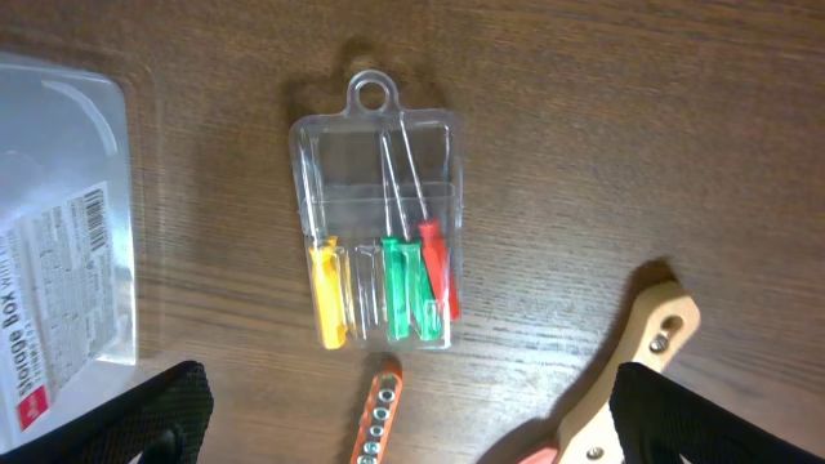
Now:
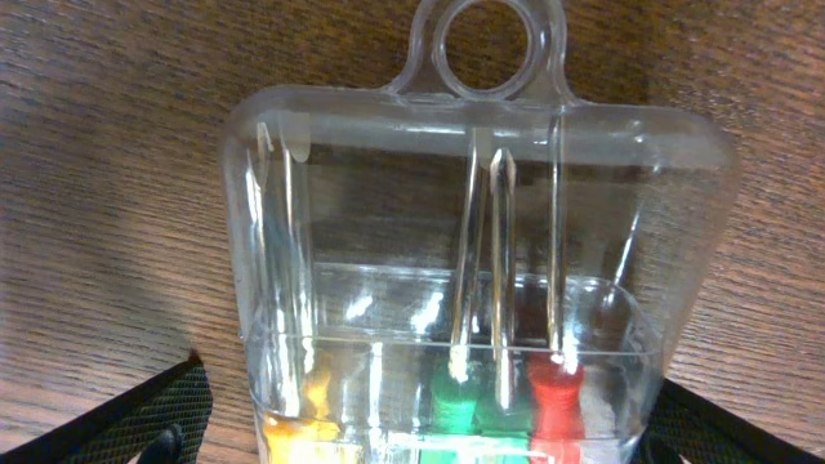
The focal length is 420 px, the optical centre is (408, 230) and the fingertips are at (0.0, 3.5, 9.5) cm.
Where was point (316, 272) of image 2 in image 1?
[324, 189]
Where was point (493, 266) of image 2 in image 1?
[392, 177]
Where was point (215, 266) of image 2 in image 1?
[283, 194]
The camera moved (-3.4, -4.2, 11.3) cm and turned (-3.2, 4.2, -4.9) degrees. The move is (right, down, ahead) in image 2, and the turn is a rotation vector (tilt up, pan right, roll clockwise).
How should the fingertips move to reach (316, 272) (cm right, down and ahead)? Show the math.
In image 1: (324, 189)
Lens distortion: small
Corrected for the turn = (324, 189) rotated by (3.2, -4.2, 4.9) degrees = (296, 156)
Shift in y = 156 - 272 = -116 px
Pixels from centre = 156 - 230 = -74 px
Depth = (focal length * move down - pixels from centre * move ahead) / shift = (420 * (-4.2) - (-74) * 11.3) / (-116) = (-1764 - (-836.2)) / (-116) = -927.8 / (-116) = 8.0 cm
Right of the camera = (x - centre x) * depth / focal length = (316 - 408) * 8.0 / 420 = -1.8 cm
Down from the camera = (y - centre y) * depth / focal length = (272 - 230) * 8.0 / 420 = 0.8 cm
Offset = (right, down, depth) - fingertips = (-1.8, 0.8, 8.0) - (0.0, 3.5, 9.5) = (-1.8, -2.7, -1.5) cm
Between the fingers? no
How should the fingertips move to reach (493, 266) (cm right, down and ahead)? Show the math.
In image 1: (392, 177)
Lens distortion: small
Corrected for the turn = (392, 177) rotated by (3.2, -4.2, 4.9) degrees = (366, 150)
Shift in x = 366 - 493 = -127 px
Pixels from centre = 366 - 408 = -42 px
Depth = (focal length * move right - pixels from centre * move ahead) / shift = (420 * (-3.4) - (-42) * 11.3) / (-127) = (-1428 - (-474.6)) / (-127) = -953.4 / (-127) = 7.5 cm
Right of the camera = (x - centre x) * depth / focal length = (493 - 408) * 7.5 / 420 = 1.5 cm
Down from the camera = (y - centre y) * depth / focal length = (266 - 230) * 7.5 / 420 = 0.6 cm
Offset = (right, down, depth) - fingertips = (1.5, 0.6, 7.5) - (0.0, 3.5, 9.5) = (1.5, -2.9, -2.0) cm
Between the fingers? no
